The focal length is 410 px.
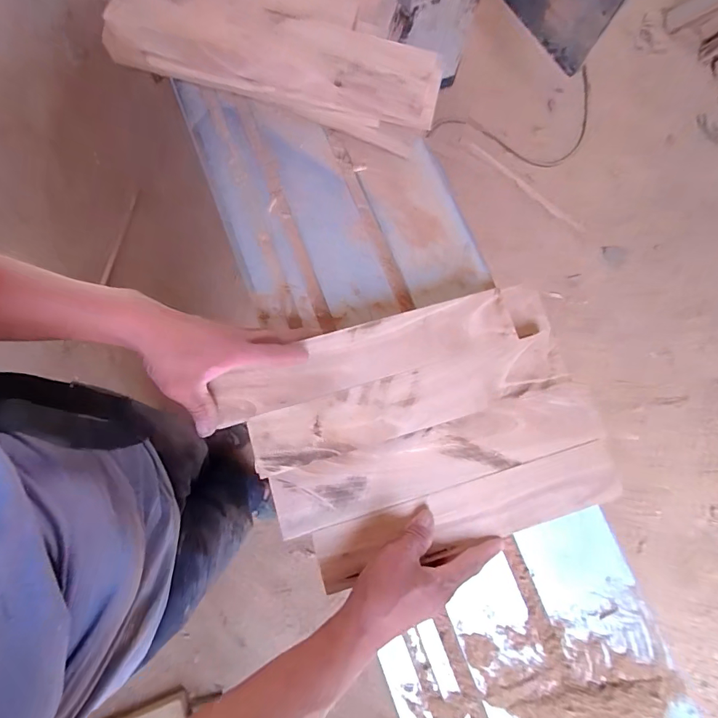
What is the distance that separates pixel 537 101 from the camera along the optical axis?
1620mm

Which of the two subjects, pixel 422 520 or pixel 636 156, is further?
pixel 636 156

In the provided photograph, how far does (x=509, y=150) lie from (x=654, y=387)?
993 mm

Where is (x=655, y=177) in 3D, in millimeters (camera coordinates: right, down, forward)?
(1126, -691, 1571)

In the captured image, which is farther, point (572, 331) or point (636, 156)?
point (636, 156)

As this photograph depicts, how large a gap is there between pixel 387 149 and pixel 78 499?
528mm

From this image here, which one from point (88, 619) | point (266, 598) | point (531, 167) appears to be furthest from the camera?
point (531, 167)

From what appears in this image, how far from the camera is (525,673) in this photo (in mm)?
450

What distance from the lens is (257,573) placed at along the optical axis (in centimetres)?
121.1

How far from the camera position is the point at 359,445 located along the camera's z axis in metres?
0.429

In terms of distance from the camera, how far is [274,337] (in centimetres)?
44.4

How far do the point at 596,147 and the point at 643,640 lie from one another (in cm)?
171.9

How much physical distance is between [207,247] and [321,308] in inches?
60.41

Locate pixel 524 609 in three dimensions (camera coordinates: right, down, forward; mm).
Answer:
(187, 282, 465)

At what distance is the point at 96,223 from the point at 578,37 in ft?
6.115

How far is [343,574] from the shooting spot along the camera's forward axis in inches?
16.04

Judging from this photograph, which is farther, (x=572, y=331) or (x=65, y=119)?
(x=65, y=119)

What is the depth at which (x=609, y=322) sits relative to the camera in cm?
143.6

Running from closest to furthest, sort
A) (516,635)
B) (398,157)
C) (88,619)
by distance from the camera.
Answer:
(88,619) → (516,635) → (398,157)

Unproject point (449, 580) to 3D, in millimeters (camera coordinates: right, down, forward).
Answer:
(82, 201, 374)

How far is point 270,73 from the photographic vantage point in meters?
0.461

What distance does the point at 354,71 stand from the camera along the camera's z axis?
1.489 ft

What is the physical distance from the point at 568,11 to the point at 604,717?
1.579m
